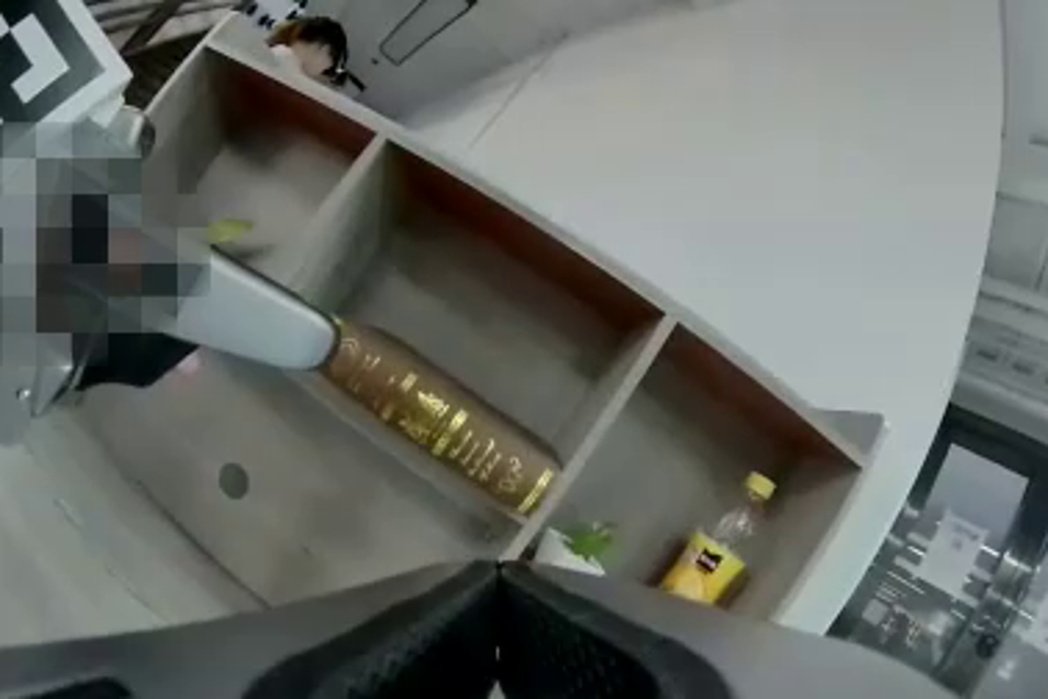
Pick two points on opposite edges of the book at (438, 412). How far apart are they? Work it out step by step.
Physical size ~ 5.5 cm
Endpoints: (415, 445), (457, 386)
Size in the image = sqrt((457 - 415)**2 + (445 - 386)**2) = 72 px
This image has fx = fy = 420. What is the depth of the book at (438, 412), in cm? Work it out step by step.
Depth = focal length * physical size / size in the image = 420 * 5.5 / 72 = 32.1 cm
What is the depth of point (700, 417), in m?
0.46
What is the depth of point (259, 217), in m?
0.49
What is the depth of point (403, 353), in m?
0.33
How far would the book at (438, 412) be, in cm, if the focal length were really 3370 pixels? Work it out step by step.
Depth = focal length * physical size / size in the image = 3370 * 5.5 / 72 = 257.4 cm
